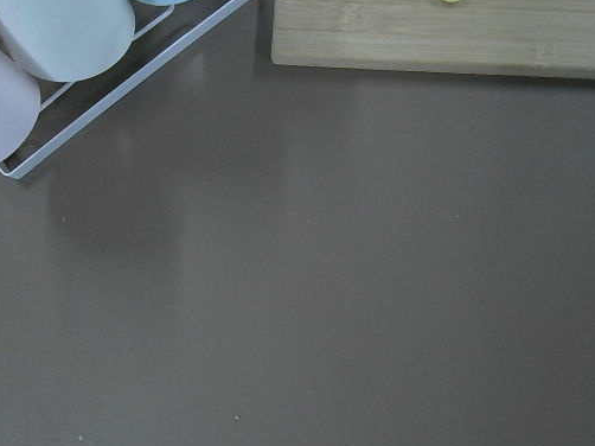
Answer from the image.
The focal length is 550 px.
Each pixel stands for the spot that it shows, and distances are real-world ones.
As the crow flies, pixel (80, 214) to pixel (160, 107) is 98 mm.
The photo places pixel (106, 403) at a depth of 383 mm.
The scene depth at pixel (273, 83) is 401 mm.
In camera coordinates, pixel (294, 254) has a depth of 388 mm.
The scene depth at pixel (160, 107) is 402 mm.
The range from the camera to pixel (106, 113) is 403 mm.
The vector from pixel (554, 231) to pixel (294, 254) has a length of 179 mm.
